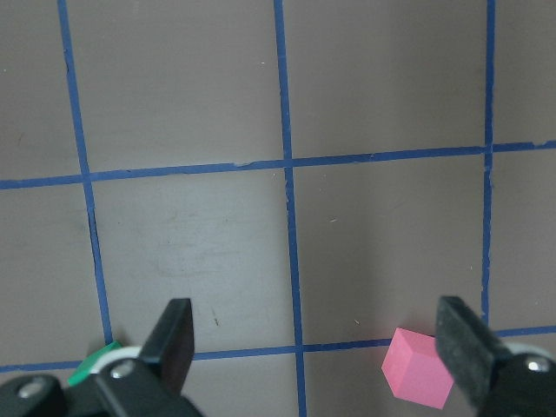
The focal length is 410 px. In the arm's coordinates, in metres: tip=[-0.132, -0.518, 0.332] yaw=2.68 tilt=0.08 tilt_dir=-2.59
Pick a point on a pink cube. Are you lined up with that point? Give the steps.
Pink cube: pixel (413, 369)
Where the gripper would land: (290, 201)
Gap right in the image ~ 0.135 m
Gap up in the image ~ -0.186 m
Image right, in the arm's axes = (cos(yaw), sin(yaw)) = (cos(2.68), sin(2.68)) = (-0.895, 0.445)
Image up, in the arm's axes = (-sin(yaw), cos(yaw)) = (-0.445, -0.895)
Move = gap right * image right + gap up * image up = 0.135 * (-0.895, 0.445) + (-0.186) * (-0.445, -0.895) = (-0.038, 0.227) m
New position = tip + move = (-0.132, -0.518) + (-0.038, 0.227) = (-0.170, -0.291) m
Distance to move = sqrt((-0.038)**2 + 0.227**2) = 0.230 m
Lined up (within 0.02 m)? 0.230 >= 0.02, so no
